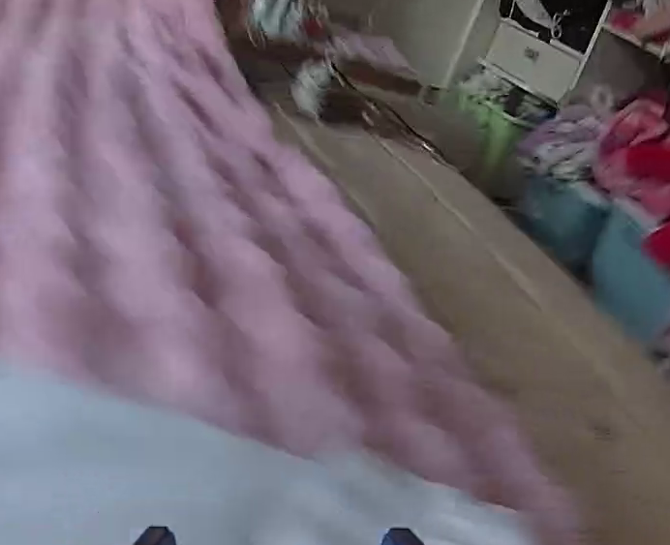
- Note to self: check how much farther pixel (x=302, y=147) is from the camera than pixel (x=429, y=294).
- 27.4 cm
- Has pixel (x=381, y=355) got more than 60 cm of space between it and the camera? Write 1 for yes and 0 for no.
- 0
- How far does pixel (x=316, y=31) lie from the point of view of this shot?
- 134.2 cm
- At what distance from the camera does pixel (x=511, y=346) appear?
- 64.6 cm
